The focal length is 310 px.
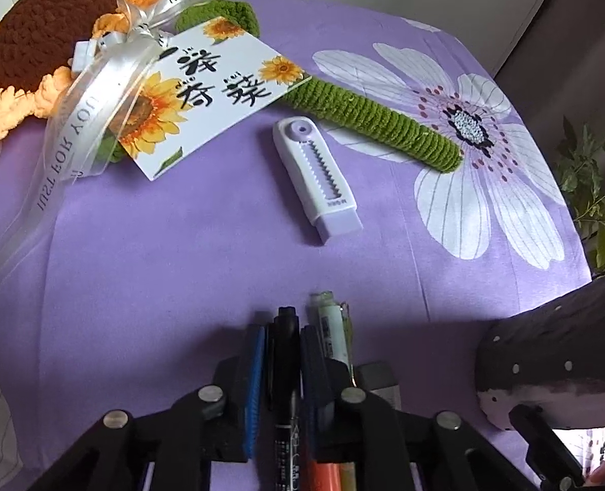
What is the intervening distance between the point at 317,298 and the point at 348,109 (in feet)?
0.367

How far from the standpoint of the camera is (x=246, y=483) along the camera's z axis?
101 millimetres

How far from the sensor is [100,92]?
4.36 inches

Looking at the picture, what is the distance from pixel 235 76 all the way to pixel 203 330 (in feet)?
0.447

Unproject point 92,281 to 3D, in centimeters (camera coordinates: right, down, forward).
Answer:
(-10.0, 1.7, 12.4)

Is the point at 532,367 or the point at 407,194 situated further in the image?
the point at 407,194

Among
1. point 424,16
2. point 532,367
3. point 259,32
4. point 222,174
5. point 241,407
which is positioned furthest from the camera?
point 424,16

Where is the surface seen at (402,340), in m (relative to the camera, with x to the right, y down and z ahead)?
(0.049, 0.046, 0.141)

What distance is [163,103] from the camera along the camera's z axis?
14.1 centimetres

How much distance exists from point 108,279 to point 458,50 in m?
0.429

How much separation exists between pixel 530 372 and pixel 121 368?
0.591ft

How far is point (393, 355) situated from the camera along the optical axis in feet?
0.450

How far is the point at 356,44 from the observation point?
248 millimetres

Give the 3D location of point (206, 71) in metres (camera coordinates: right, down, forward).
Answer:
(-0.054, -0.101, 0.153)

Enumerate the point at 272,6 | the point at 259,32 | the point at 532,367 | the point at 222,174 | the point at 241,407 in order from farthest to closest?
the point at 272,6
the point at 259,32
the point at 222,174
the point at 532,367
the point at 241,407

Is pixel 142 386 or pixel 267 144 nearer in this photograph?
pixel 142 386

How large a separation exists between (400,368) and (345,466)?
0.053 meters

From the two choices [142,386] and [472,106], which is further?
[472,106]

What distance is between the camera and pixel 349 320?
137 mm

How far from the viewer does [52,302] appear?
11.5 centimetres

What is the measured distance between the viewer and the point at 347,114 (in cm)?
17.4

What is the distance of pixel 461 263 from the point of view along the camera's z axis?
0.167 metres
